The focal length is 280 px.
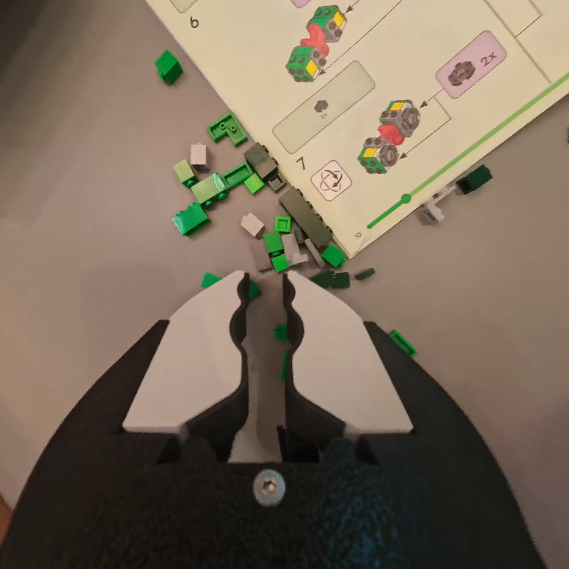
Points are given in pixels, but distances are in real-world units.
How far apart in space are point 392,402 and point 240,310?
0.057m

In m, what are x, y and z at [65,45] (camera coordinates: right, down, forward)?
(-0.120, -0.130, 0.149)

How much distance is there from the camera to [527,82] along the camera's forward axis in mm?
139

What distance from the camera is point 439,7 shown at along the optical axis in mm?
141

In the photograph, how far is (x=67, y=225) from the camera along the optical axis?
0.151 meters

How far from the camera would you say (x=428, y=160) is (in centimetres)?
14.7

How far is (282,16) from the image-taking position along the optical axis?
14.6 centimetres

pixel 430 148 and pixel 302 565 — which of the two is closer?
pixel 302 565

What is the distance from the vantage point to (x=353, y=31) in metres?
0.145

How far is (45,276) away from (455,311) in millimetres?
226

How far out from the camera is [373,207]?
147mm

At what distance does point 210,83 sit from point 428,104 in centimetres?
11.1

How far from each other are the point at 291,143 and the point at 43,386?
198 mm

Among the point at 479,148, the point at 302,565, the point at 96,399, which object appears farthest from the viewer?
the point at 479,148

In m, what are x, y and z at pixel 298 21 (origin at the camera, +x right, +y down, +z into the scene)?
(0.006, -0.132, 0.146)

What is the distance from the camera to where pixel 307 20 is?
14.6 cm

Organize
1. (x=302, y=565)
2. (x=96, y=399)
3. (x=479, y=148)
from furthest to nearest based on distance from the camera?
(x=479, y=148) → (x=96, y=399) → (x=302, y=565)

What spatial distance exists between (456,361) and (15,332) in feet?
0.813

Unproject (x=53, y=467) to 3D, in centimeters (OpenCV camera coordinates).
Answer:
(-4.6, 3.7, 5.1)

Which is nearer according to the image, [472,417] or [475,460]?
[475,460]

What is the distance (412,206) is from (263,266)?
0.081 meters

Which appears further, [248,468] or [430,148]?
[430,148]

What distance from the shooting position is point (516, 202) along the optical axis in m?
0.147
